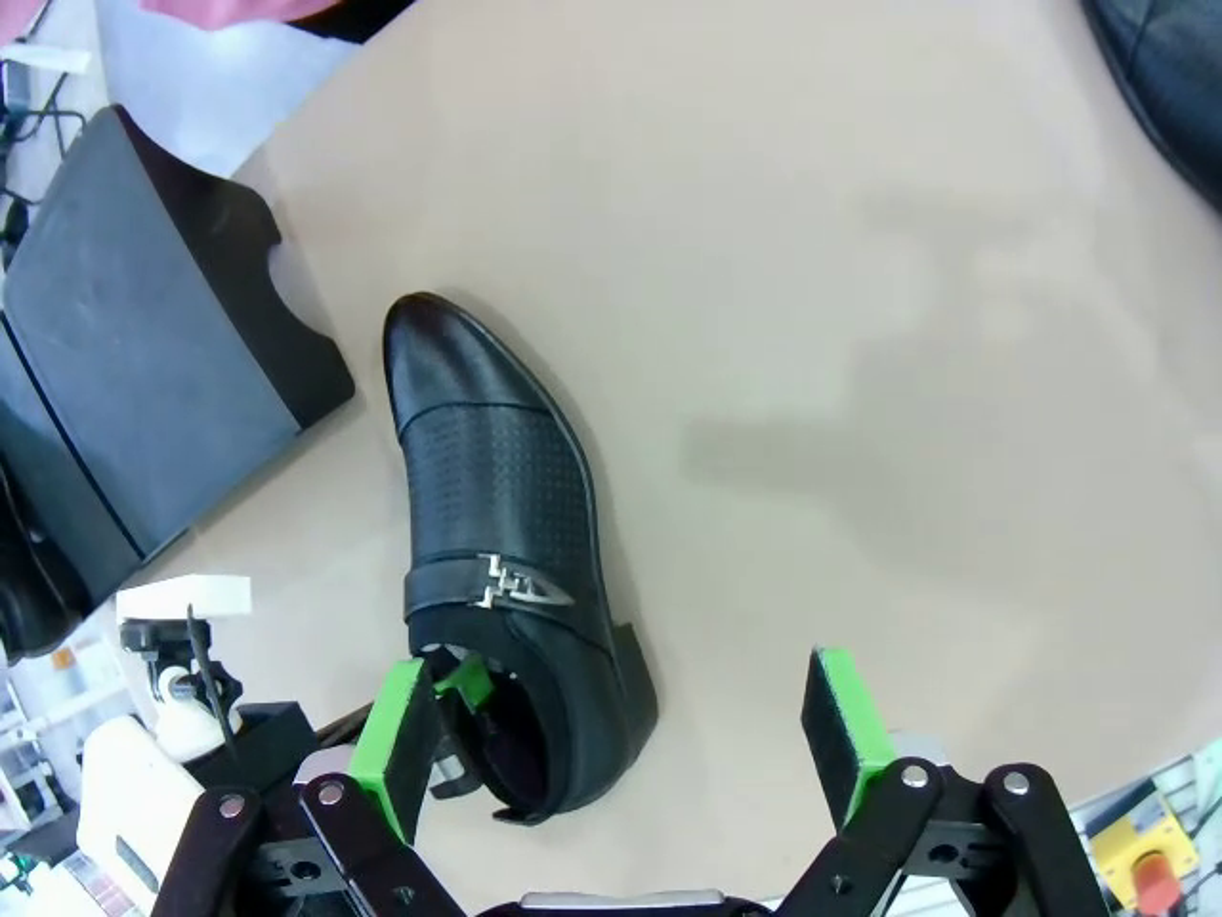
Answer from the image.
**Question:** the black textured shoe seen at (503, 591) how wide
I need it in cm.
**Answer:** Best guess: 10 centimetres.

